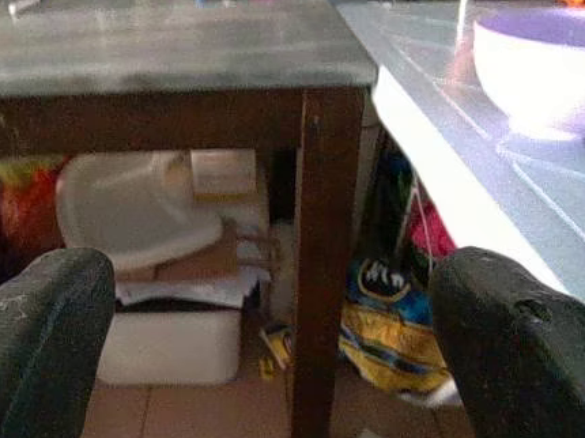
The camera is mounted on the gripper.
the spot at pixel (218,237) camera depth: 41.3 in
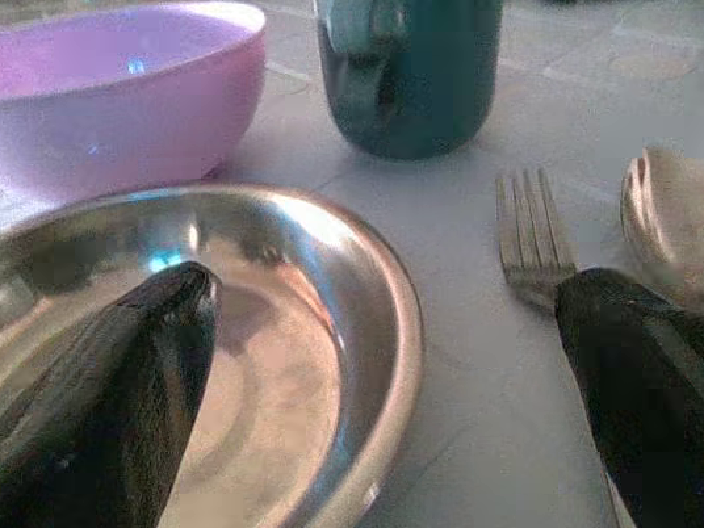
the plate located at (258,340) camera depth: 5.9 in
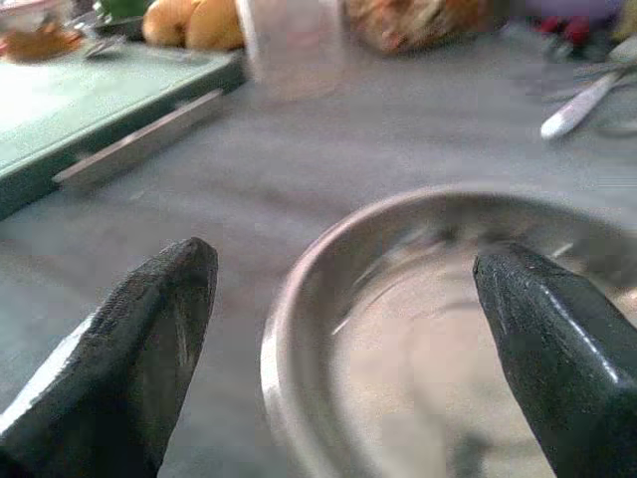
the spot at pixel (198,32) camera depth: 16.6 in
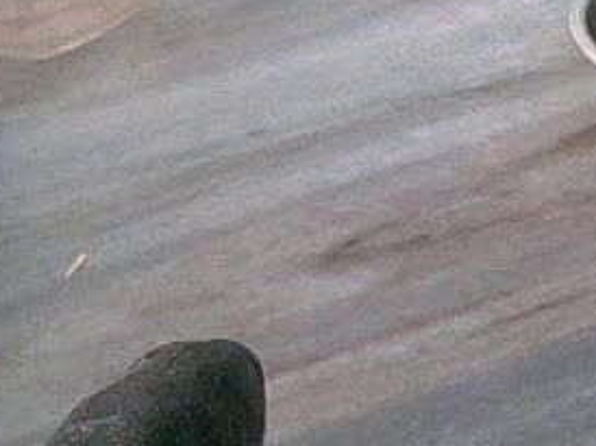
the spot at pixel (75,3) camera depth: 14.8 in
